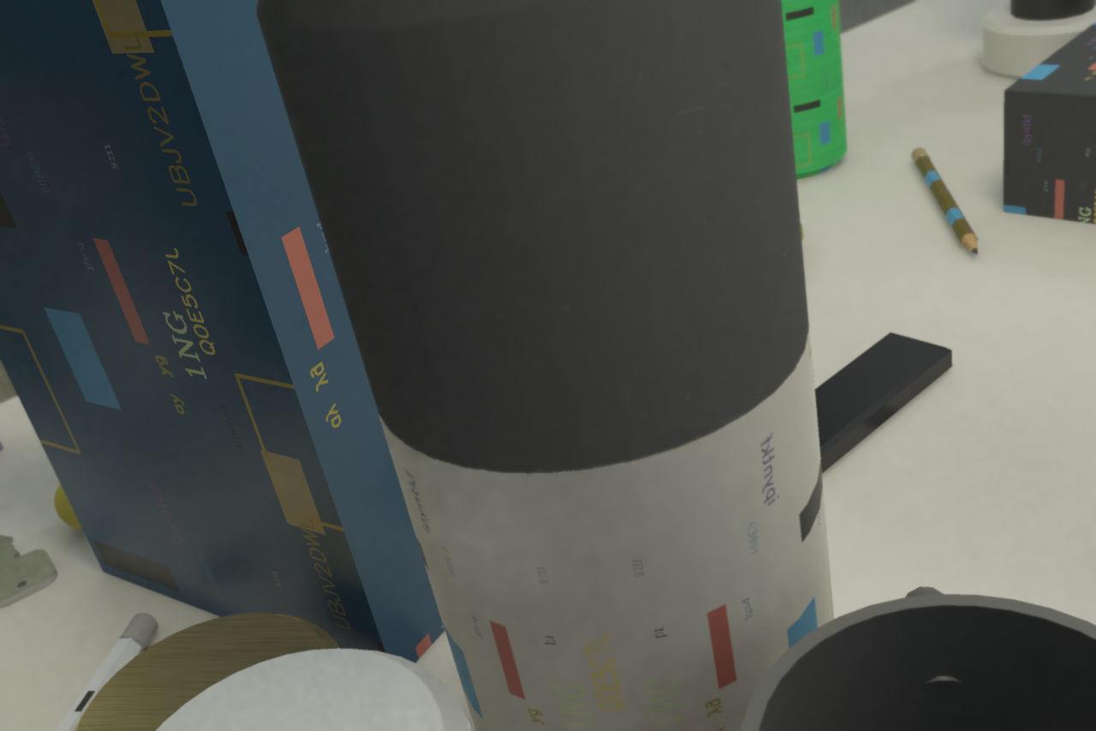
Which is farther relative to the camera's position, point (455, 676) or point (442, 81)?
point (455, 676)

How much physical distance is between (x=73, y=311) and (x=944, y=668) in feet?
0.94

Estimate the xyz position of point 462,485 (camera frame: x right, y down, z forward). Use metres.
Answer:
(-0.015, 0.022, 0.205)

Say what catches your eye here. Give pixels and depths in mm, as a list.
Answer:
- pencil (945, 199): 606 mm

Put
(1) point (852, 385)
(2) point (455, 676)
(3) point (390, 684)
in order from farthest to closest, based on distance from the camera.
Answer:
(1) point (852, 385), (2) point (455, 676), (3) point (390, 684)

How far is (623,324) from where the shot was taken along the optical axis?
0.598 feet

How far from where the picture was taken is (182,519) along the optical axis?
0.40 meters

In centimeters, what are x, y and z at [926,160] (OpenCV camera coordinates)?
(21.7, -11.7, 65.7)

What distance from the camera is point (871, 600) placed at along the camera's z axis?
374mm

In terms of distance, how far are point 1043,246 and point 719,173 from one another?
1.435ft

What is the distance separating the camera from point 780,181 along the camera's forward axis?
19.4cm

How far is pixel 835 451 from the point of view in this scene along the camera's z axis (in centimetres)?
43.5

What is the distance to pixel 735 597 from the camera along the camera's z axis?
8.47 inches

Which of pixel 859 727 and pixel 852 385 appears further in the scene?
pixel 852 385

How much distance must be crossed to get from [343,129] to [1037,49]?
0.69 metres

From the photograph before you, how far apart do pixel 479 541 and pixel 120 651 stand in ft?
0.82

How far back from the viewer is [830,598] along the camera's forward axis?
0.819 ft

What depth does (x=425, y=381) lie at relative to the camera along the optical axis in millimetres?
196
